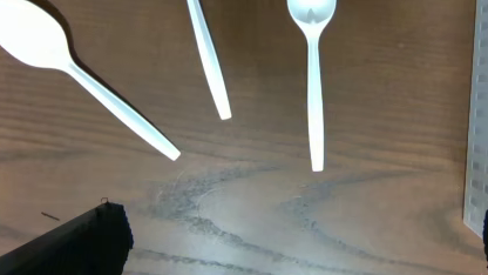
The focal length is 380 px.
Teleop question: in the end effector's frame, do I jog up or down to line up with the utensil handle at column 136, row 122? down
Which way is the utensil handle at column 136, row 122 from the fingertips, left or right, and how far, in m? 0.122 to the left
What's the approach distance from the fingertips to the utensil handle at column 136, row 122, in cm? 17.1
